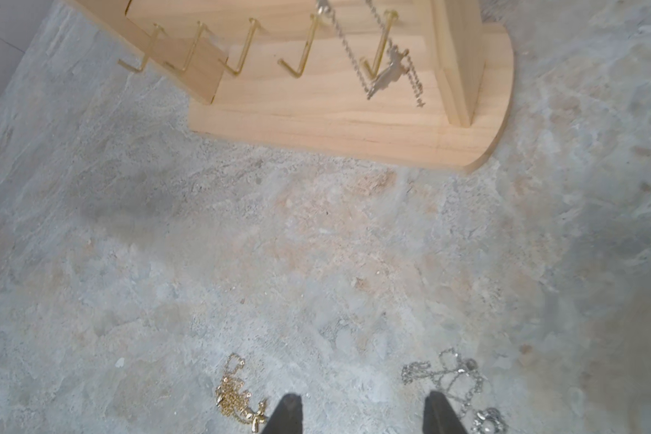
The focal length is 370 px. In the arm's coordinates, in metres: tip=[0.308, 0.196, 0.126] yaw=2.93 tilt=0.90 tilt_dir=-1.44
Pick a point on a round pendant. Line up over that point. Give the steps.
Round pendant: pixel (490, 428)
Spot straight below the gripper: (448, 380)
Gap right in the image ~ 0.020 m
Gap up in the image ~ -0.020 m
Image right, in the arm's axes = (cos(yaw), sin(yaw)) = (cos(2.93), sin(2.93)) = (-0.978, 0.210)
Image up, in the arm's axes = (-sin(yaw), cos(yaw)) = (-0.210, -0.978)
Move = gap right * image right + gap up * image up = 0.020 * (-0.978, 0.210) + (-0.020) * (-0.210, -0.978) = (-0.015, 0.024) m
Target = tip + move = (0.308, 0.196) + (-0.015, 0.024) = (0.293, 0.220) m
Distance to move = sqrt((-0.015)**2 + 0.024**2) = 0.028 m
Lined up to begin with (within 0.02 m)? 0.028 >= 0.02, so no
